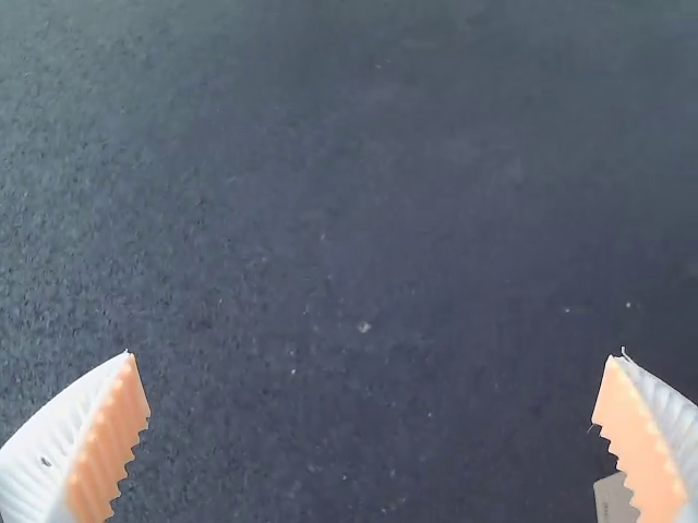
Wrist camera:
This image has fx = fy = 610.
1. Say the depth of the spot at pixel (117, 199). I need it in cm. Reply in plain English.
The spot at pixel (117, 199) appears at a camera distance of 28.3cm.
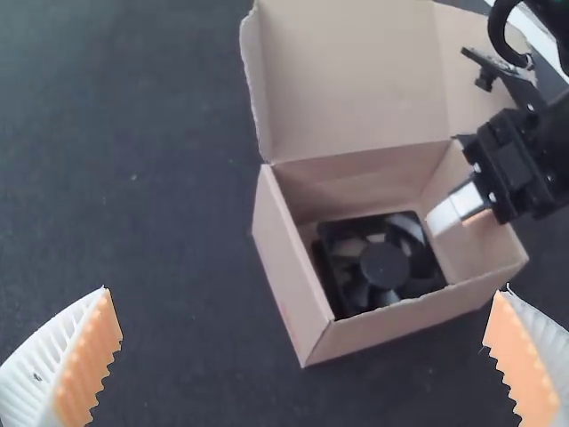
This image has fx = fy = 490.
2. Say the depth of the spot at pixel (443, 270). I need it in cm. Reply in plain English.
The spot at pixel (443, 270) appears at a camera distance of 43.3cm.
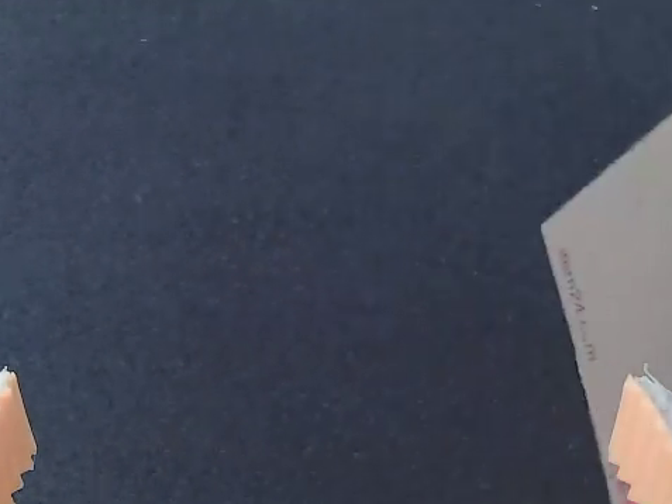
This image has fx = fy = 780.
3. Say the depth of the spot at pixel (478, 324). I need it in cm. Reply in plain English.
The spot at pixel (478, 324) appears at a camera distance of 22.1cm.
